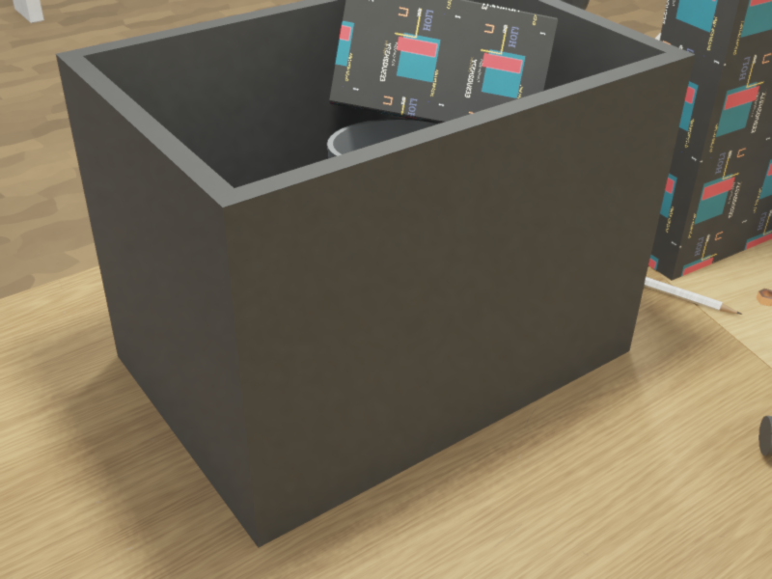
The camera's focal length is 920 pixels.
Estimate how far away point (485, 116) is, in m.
0.458
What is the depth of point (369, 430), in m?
0.520
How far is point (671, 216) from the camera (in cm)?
70.3
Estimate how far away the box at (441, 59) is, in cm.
54.1
